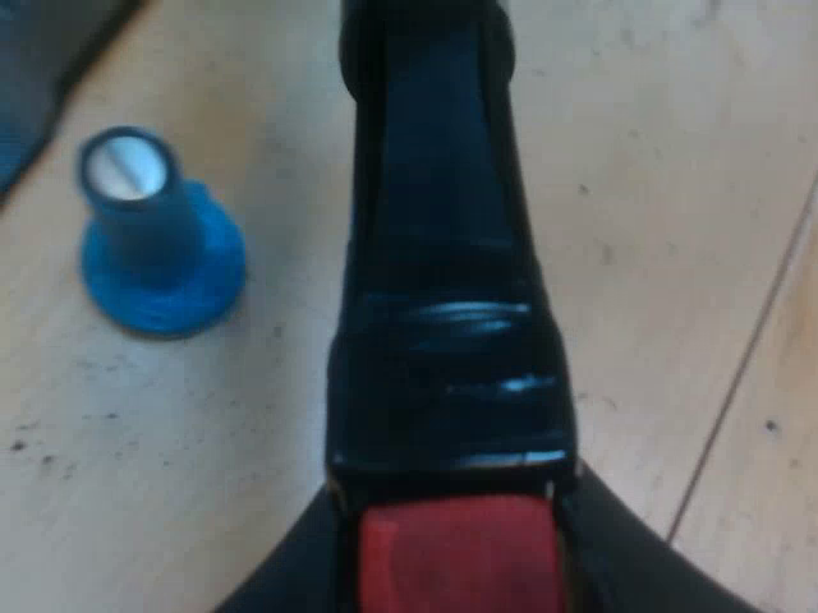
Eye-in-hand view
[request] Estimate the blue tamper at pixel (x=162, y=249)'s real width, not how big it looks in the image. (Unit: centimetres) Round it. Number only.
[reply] 5
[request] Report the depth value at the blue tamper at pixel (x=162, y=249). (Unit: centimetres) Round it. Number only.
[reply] 22
